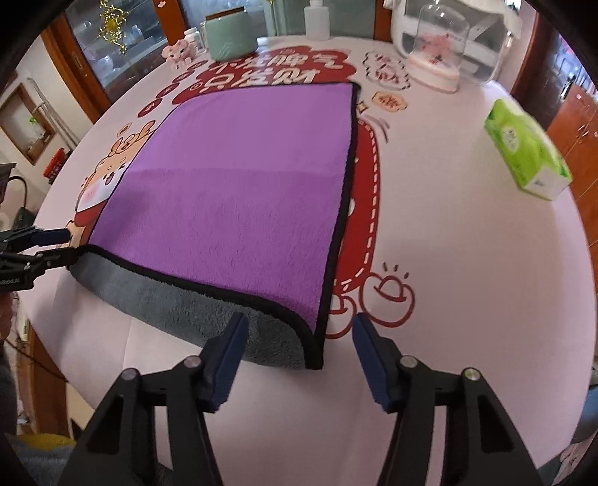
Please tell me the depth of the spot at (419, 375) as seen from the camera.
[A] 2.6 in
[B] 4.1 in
A
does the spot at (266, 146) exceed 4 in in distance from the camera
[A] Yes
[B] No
A
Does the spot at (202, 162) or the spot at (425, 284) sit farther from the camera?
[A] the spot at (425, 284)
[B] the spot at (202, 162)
B
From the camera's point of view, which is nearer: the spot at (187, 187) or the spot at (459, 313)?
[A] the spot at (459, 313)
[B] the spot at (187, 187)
A
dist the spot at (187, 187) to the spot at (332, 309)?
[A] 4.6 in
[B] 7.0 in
B
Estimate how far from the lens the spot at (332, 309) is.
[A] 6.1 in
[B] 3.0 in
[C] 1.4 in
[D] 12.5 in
A
